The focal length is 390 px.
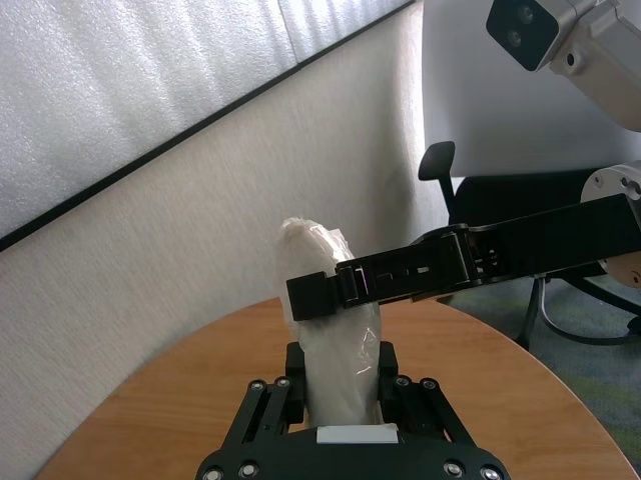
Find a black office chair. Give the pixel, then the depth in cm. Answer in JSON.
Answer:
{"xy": [441, 170], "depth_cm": 118.5}

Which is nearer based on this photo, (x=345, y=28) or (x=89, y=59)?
(x=89, y=59)

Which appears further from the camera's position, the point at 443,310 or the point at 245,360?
the point at 245,360

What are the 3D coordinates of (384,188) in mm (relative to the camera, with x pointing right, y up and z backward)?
(203, 166, -1172)

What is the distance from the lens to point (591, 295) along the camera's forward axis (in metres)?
1.273

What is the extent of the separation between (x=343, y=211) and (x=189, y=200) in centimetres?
46.2

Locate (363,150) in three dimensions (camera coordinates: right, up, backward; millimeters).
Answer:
(126, 250, -1048)

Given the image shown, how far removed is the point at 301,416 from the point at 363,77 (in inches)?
39.53

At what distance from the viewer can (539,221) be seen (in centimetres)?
13.8

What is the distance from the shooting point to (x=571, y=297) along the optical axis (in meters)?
1.406

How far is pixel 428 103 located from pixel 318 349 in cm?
130.7

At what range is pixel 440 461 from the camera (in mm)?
98

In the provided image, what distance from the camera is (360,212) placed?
3.478 ft

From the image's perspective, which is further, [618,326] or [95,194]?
[618,326]

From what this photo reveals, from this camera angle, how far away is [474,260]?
0.463ft

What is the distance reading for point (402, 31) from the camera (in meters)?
1.182

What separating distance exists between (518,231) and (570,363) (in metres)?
1.343

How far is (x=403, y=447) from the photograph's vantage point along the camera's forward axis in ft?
0.338
